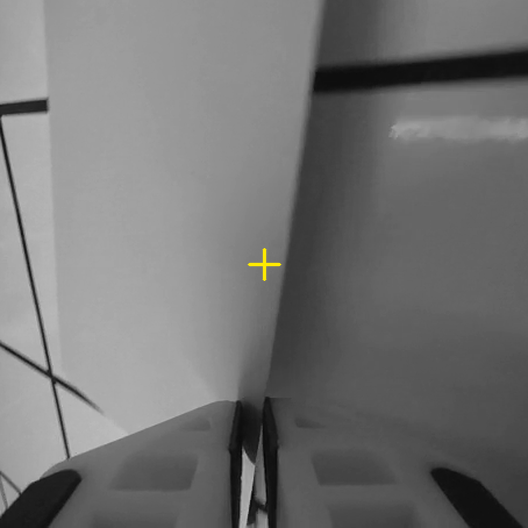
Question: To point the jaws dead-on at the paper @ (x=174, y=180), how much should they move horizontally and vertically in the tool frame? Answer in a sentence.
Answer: Pointing the fingers straight at the paper @ (x=174, y=180) calls for a shift of 18 millimeters to the left and 41 millimeters up.

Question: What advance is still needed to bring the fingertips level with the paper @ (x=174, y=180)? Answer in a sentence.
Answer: Ignoring sideways offset, the paper @ (x=174, y=180) is ahead of the fingertips along the tool axis by 32 millimeters.

